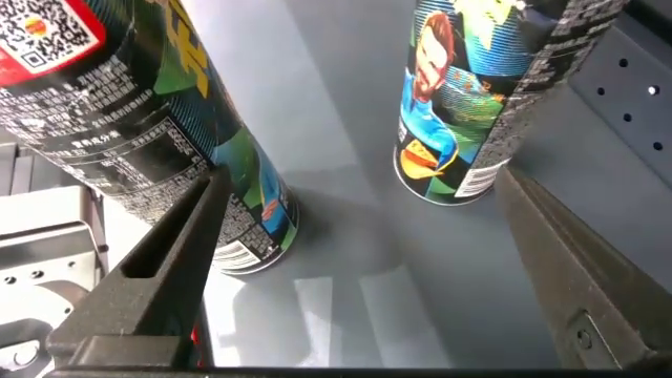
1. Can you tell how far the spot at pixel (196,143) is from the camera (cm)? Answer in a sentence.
Along the camera's viewing axis, the spot at pixel (196,143) is 11.7 centimeters out.
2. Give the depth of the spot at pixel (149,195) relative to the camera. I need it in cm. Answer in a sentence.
Relative to the camera, the spot at pixel (149,195) sits at a depth of 12.2 centimeters.
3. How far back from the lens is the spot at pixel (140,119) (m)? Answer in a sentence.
Along the camera's viewing axis, the spot at pixel (140,119) is 0.099 meters out.
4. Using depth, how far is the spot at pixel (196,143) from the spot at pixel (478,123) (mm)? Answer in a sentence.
Measured in 3D, the distance from the spot at pixel (196,143) to the spot at pixel (478,123) is 110 millimeters.
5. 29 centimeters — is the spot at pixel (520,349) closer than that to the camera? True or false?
True.
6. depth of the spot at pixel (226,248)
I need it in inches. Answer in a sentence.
Looking through the camera, the spot at pixel (226,248) is about 6.6 inches away.
